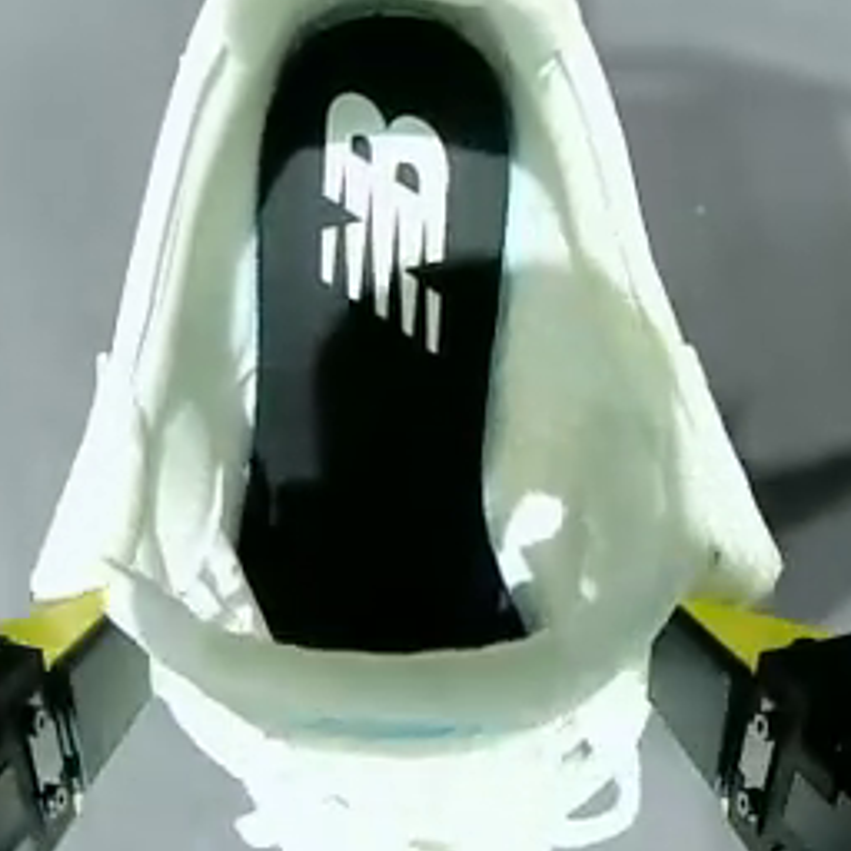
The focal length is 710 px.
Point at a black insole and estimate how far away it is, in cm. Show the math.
Pixel: (383, 337)
Edge pixels: (261, 338), (494, 332)
Apparent size = √((494 - 261)² + (338 - 332)²) = 233 px
Physical size ≈ 5.6 cm
Depth = focal length · physical size / apparent size = 710 · 5.6 / 233 = 17.1 cm
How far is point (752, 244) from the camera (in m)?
0.205
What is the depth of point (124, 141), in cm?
19.6
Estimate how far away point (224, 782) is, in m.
0.218
